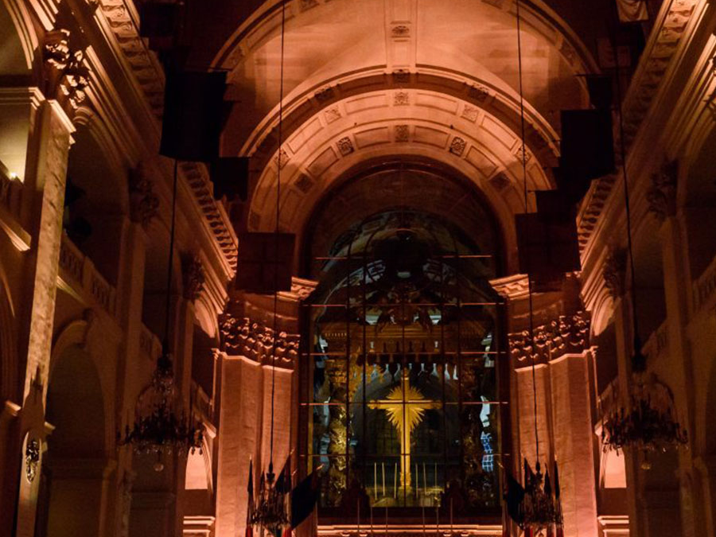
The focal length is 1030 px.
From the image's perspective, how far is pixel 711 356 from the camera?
47.5 ft

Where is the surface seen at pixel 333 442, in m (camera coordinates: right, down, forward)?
(-0.62, 4.47, 26.36)

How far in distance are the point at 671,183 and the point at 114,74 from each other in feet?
28.0

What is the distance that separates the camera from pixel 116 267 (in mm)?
15924

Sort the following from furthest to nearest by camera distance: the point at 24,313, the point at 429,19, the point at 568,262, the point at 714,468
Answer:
the point at 429,19 > the point at 568,262 > the point at 714,468 > the point at 24,313

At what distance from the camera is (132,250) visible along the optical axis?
53.7ft

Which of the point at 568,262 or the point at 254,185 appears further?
the point at 254,185

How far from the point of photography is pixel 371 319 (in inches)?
1077

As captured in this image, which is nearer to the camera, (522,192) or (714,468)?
(714,468)

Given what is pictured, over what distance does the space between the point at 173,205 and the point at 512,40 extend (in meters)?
10.3

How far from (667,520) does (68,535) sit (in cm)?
1033

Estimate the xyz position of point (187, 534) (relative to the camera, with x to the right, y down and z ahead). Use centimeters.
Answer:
(-364, 567, 2190)

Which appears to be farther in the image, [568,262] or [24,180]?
[568,262]

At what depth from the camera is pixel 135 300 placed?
16268 millimetres

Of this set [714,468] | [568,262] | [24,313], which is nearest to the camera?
[24,313]

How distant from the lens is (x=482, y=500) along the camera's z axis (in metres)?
25.4

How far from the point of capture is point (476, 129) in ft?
83.0

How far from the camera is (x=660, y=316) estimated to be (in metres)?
20.0

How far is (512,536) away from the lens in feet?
78.4

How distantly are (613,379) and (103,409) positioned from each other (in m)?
11.2

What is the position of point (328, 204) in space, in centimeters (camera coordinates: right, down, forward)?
(-79, -168, 2762)

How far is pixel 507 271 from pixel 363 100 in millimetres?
5676

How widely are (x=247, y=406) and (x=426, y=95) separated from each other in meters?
8.58
